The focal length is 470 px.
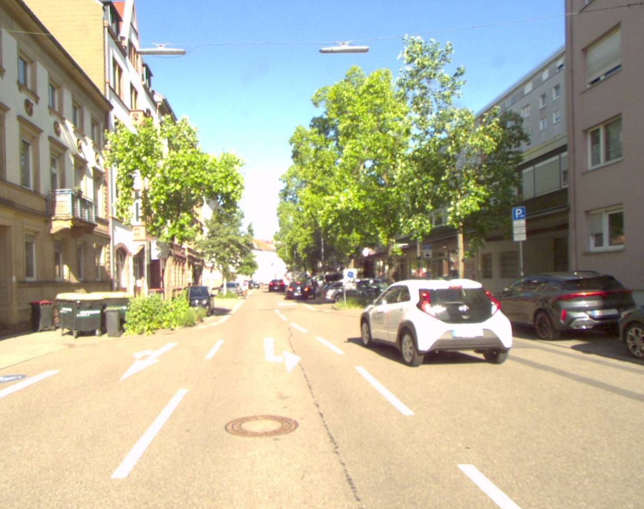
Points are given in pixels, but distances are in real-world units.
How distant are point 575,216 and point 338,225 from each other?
10557 millimetres

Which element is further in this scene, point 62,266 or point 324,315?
point 324,315

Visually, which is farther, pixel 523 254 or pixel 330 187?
pixel 330 187

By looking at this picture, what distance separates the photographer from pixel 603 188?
54.8ft

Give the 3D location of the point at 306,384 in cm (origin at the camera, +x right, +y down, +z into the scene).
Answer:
(-30, 208, 742)

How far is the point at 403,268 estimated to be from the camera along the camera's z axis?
4800cm

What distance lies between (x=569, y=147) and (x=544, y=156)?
531 cm

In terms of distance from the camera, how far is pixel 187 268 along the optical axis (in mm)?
47875

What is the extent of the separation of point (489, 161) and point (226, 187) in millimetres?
10688

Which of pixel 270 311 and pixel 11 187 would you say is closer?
pixel 11 187

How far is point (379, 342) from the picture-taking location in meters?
9.80

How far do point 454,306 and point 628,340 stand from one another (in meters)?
4.02

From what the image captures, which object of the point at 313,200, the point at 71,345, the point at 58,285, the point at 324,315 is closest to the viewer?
the point at 71,345

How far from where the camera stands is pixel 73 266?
18.8 m

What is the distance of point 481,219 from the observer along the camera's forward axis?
19.9 meters

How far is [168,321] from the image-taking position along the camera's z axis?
51.4 ft

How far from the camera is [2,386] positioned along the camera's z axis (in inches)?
305

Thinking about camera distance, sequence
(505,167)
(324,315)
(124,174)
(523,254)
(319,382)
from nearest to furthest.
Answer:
(319,382), (124,174), (505,167), (324,315), (523,254)

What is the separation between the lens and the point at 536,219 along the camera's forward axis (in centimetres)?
2023

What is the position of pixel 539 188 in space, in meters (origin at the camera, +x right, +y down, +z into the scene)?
(10.02, -3.02, 24.24)

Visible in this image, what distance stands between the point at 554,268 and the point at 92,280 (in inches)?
953

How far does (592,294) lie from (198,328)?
12264 mm

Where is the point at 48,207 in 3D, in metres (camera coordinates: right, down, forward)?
(-10.35, -1.76, 16.57)
